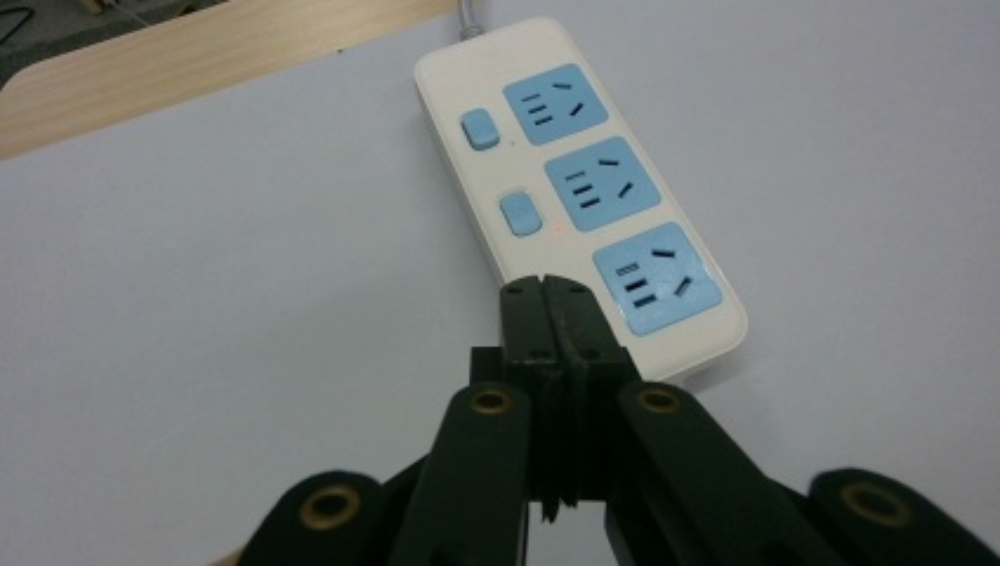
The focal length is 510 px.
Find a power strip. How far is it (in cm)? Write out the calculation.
Pixel: (574, 211)
Edges: (492, 257), (647, 159)
Span in pixels = √((647 − 492)² + (257 − 159)²) = 183 px
Real span ≈ 7.1 cm
Depth = focal length × real span / span in pixels = 510 × 7.1 / 183 = 19.8 cm
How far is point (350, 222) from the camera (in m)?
0.224
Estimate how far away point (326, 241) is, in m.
0.221
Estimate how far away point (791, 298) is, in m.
0.200
